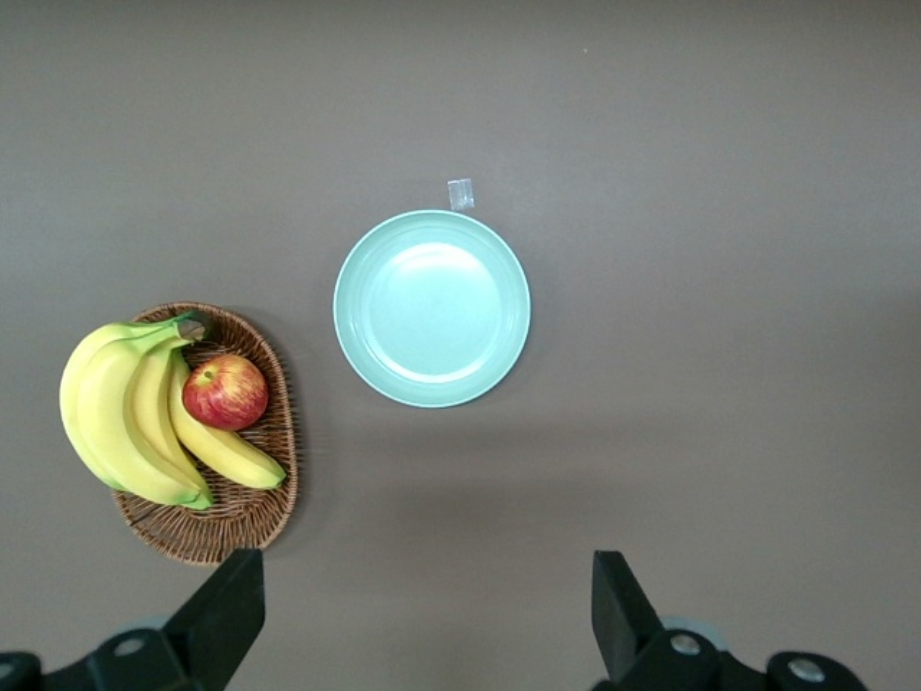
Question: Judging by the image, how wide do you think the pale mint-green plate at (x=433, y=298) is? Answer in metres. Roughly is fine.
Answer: 0.20 metres

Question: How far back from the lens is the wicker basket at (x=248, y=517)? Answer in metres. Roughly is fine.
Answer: 0.60 metres

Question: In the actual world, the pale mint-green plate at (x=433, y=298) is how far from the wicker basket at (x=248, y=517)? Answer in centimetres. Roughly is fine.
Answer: 31 centimetres

